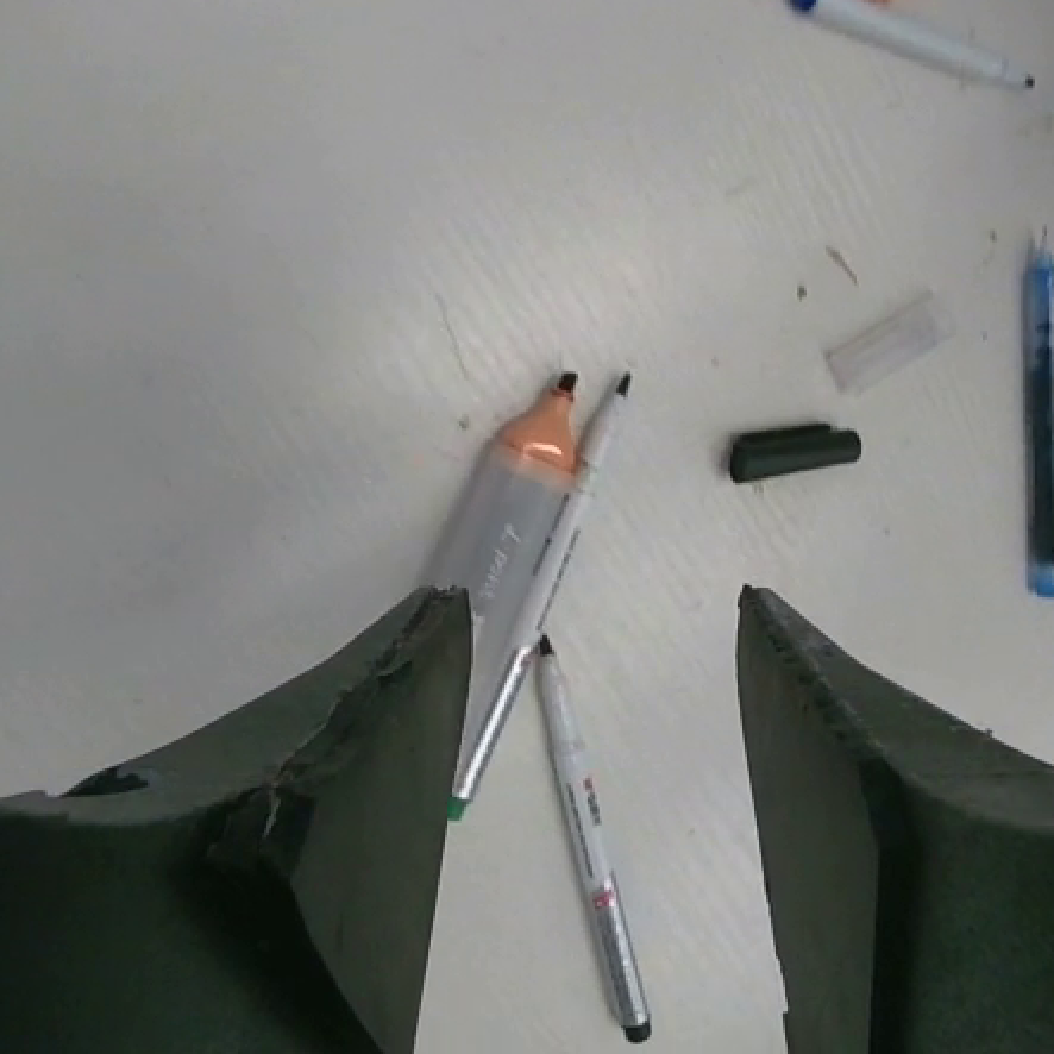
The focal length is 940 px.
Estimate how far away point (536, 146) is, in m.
0.255
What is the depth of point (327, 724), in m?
0.088
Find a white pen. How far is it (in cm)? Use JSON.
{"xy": [833, 5], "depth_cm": 26.7}
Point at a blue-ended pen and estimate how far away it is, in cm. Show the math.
Pixel: (1045, 315)
Edge pixels: (1042, 234), (1047, 596)
Size in pixels = √((1047 − 1042)² + (596 − 234)²) = 362 px
True size ≈ 12.2 cm
Depth = focal length × true size / size in pixels = 940 × 12.2 / 362 = 31.7 cm
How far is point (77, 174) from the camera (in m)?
0.222
